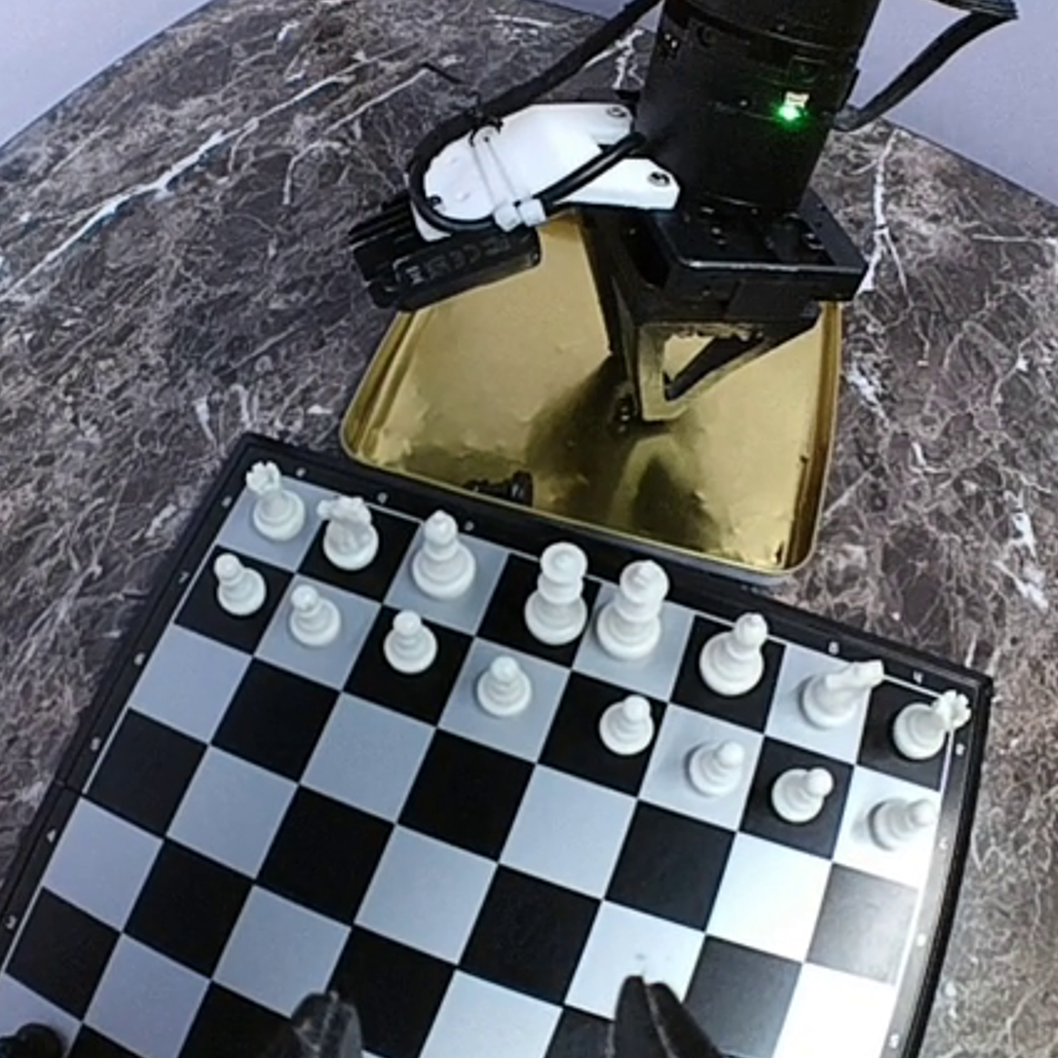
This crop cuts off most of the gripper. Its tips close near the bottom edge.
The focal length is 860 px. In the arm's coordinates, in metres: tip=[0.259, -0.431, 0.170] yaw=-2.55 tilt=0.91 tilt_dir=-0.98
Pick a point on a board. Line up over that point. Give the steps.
Board: at (282, 820)
Where the gripper would land: (487, 1011)
Offset right in the picture ≈ -0.060 m
Offset up in the picture ≈ 0.055 m
Picture right, in the arm's axes = (cos(yaw), sin(yaw)) = (cos(-2.55), sin(-2.55)) = (-0.830, -0.558)
Picture up, in the arm's axes = (-sin(yaw), cos(yaw)) = (0.558, -0.830)
Move = offset right × picture right + offset up × picture up = -0.060 × (-0.830, -0.558) + 0.055 × (0.558, -0.830) = (0.080, -0.012) m
Goal = tip + move = (0.259, -0.431) + (0.080, -0.012) = (0.339, -0.443) m
Length of the move = √(0.080² + (-0.012)²) = 0.081 m
Lined up to begin with (within 0.02 m)? 0.081 ≥ 0.02, so no
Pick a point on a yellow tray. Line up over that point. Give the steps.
Yellow tray: at (486, 384)
Where the gripper would land: (487, 1011)
Offset right in the picture ≈ 0.004 m
Offset up in the picture ≈ 0.224 m
Picture right, in the arm's axes = (cos(yaw), sin(yaw)) = (cos(-2.55), sin(-2.55)) = (-0.830, -0.558)
Picture up, in the arm's axes = (-sin(yaw), cos(yaw)) = (0.558, -0.830)
Move = offset right × picture right + offset up × picture up = 0.004 × (-0.830, -0.558) + 0.224 × (0.558, -0.830) = (0.122, -0.188) m
Goal = tip + move = (0.259, -0.431) + (0.122, -0.188) = (0.381, -0.619) m
Length of the move = √(0.122² + (-0.188)²) = 0.224 m
Lined up to begin with (within 0.02 m)? 0.224 ≥ 0.02, so no
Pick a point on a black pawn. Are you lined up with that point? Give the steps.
Black pawn: at (33, 1049)
Where the gripper would land: (487, 1011)
Offset right in the picture ≈ -0.133 m
Offset up in the picture ≈ -0.022 m
Picture right, in the arm's axes = (cos(yaw), sin(yaw)) = (cos(-2.55), sin(-2.55)) = (-0.830, -0.558)
Picture up, in the arm's axes = (-sin(yaw), cos(yaw)) = (0.558, -0.830)
Move = offset right × picture right + offset up × picture up = -0.133 × (-0.830, -0.558) + (-0.022) × (0.558, -0.830) = (0.098, 0.092) m
Goal = tip + move = (0.259, -0.431) + (0.098, 0.092) = (0.357, -0.339) m
Length of the move = √(0.098² + 0.092²) = 0.134 m
Lined up (within 0.02 m)? 0.134 ≥ 0.02, so no
